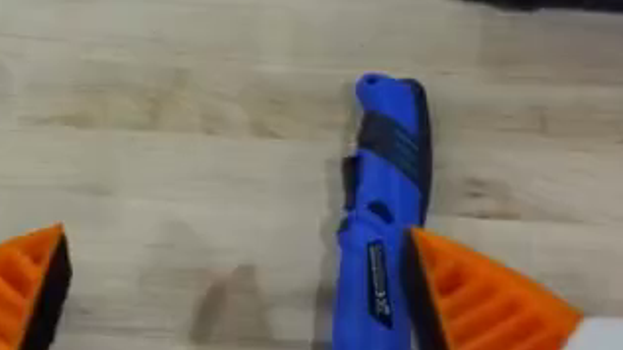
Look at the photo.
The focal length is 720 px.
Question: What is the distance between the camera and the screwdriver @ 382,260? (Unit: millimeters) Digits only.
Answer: 426

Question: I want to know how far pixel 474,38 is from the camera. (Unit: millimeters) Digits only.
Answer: 507

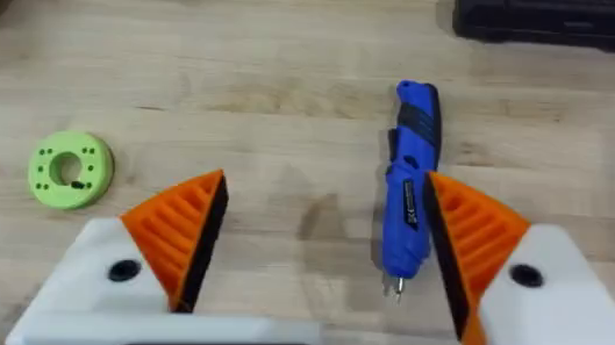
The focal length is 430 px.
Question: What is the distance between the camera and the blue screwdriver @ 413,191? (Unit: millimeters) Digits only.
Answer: 419

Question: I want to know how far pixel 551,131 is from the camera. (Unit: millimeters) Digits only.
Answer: 459

